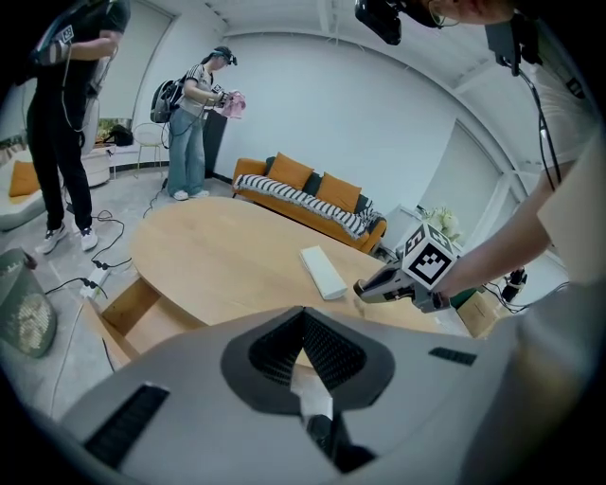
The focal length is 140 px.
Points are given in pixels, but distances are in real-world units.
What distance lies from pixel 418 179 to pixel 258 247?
225.6 cm

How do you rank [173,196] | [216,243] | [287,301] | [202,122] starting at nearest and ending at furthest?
[287,301] < [216,243] < [173,196] < [202,122]

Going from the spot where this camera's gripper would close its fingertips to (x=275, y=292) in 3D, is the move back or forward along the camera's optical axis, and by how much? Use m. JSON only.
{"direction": "forward", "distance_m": 0.164}

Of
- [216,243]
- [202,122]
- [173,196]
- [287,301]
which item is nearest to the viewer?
[287,301]

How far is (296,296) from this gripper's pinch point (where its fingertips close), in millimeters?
187

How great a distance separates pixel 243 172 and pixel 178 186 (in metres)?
0.72

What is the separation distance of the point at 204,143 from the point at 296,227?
216.5 cm

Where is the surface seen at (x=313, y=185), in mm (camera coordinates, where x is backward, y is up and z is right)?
(-1761, 697, 152)

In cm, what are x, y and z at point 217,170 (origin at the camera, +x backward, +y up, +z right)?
(-205.7, 116.4, -140.7)

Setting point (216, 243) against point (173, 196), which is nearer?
point (216, 243)

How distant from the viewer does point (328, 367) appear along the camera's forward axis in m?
0.07

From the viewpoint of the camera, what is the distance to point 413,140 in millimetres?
1382

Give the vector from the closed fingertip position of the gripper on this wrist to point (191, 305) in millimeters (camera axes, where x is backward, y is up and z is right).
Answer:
(-70, -49, -179)

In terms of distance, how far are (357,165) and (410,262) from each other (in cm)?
187.5

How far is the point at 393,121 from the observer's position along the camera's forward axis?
134.6cm

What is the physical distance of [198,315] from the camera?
0.568 feet

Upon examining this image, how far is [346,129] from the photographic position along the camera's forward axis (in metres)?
1.52

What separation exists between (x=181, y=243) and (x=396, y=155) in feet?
7.36

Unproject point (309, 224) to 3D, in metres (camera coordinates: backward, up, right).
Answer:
(-1.432, 0.149, 0.072)

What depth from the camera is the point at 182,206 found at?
1.212 ft

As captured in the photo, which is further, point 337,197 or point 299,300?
point 337,197

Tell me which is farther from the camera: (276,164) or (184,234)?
(276,164)

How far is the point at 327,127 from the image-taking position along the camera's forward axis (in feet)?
5.08

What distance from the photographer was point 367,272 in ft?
1.57

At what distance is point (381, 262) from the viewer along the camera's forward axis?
60.0cm

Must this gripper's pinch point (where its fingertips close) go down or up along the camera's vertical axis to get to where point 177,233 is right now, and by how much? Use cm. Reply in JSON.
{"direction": "up", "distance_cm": 6.9}

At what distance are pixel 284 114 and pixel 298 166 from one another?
809 millimetres
